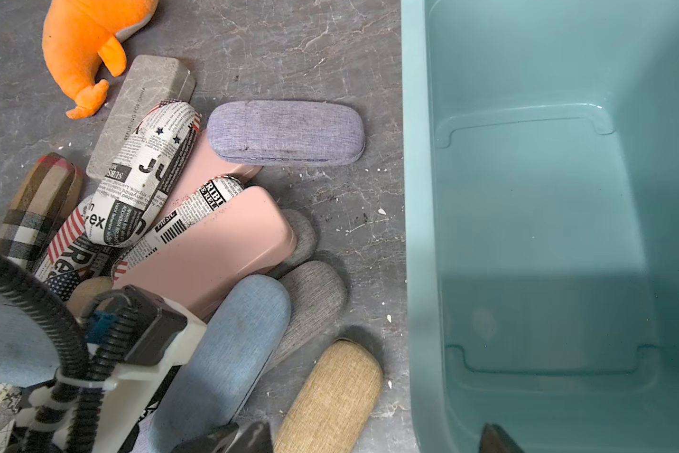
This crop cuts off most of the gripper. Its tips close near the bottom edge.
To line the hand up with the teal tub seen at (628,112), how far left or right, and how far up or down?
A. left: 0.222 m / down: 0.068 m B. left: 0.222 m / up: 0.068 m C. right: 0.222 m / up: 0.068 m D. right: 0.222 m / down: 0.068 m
C
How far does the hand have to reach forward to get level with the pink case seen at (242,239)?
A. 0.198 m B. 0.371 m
A
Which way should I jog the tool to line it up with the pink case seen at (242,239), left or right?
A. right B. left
B
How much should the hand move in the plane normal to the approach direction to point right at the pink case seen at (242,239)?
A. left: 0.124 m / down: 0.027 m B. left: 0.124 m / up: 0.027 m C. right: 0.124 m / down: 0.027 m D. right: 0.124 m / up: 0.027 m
A
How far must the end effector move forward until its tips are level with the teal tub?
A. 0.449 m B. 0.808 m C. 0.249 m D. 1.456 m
C
